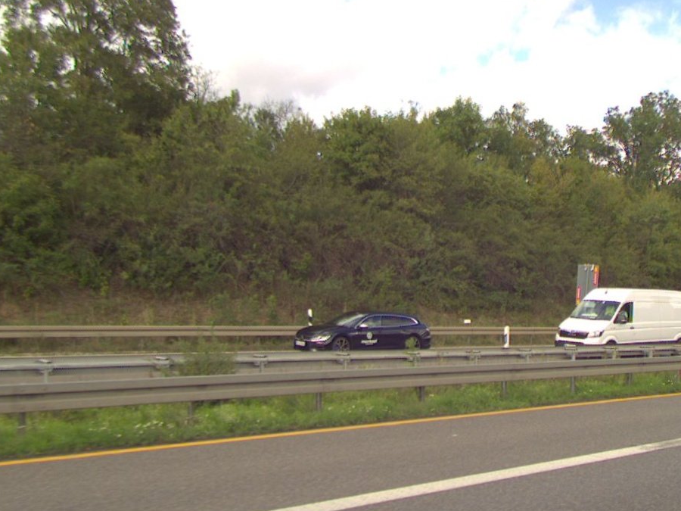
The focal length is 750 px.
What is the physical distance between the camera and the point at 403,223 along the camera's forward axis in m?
35.0

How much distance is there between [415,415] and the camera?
11327 mm

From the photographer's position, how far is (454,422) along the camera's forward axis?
10.5 metres

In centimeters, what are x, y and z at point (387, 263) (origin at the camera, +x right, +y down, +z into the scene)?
(204, 32, 3173)

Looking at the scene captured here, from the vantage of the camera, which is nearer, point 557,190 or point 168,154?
point 168,154

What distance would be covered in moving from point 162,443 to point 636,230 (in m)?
45.5

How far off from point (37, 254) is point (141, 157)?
617 centimetres

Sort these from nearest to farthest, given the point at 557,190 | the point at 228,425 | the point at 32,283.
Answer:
the point at 228,425
the point at 32,283
the point at 557,190

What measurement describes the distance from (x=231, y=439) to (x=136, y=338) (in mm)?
15382

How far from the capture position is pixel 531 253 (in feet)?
126

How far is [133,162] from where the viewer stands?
102 feet

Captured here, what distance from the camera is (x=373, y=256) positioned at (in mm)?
32882

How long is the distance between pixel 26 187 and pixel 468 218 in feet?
67.8

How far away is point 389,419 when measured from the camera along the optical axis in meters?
10.9

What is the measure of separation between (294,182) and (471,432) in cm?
2640

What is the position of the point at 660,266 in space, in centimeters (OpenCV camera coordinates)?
(1987, 61, 4481)

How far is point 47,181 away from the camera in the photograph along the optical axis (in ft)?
85.2

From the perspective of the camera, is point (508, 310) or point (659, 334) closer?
point (659, 334)

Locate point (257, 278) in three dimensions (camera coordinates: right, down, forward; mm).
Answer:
(-3085, 875, 29110)

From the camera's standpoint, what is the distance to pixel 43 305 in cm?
2430

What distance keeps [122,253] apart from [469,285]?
16.0 m

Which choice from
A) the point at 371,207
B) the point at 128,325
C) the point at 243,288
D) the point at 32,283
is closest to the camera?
the point at 128,325

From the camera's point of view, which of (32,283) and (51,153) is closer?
(32,283)
